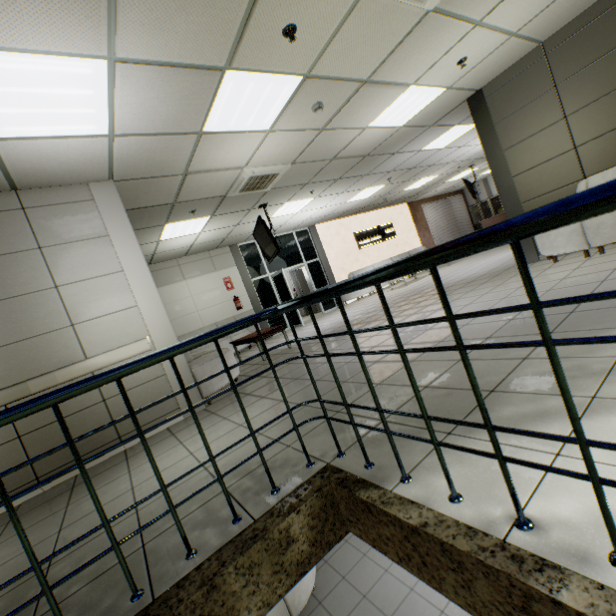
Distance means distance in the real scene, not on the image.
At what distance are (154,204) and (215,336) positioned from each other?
462 cm

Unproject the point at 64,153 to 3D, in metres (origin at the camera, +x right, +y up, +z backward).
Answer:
(-2.59, 1.65, -3.39)

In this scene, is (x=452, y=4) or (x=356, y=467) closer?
(x=356, y=467)

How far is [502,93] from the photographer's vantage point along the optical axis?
219 inches

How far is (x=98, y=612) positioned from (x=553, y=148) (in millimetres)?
7431

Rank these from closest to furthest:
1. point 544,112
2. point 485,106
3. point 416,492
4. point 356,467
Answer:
point 416,492
point 356,467
point 544,112
point 485,106

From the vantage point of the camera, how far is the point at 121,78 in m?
2.77

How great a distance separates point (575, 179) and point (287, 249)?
320 inches

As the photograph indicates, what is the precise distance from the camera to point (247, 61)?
3.12 meters

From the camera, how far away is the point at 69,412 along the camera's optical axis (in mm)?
3638

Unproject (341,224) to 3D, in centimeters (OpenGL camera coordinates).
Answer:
(136, 338, -1300)

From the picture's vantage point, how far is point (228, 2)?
8.12ft

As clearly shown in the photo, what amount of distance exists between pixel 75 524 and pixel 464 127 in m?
9.52

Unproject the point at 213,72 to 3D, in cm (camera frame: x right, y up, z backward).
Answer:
(-91, 227, -309)

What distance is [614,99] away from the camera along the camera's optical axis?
4587 mm

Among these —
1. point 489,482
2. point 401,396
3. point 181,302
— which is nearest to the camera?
point 489,482

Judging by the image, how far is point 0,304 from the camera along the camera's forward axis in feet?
11.4

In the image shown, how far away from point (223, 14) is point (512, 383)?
347 cm

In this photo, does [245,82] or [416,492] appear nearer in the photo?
[416,492]

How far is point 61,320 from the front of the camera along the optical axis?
12.3 feet

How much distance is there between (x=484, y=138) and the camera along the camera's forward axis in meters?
5.96

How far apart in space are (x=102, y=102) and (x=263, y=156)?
2605 millimetres
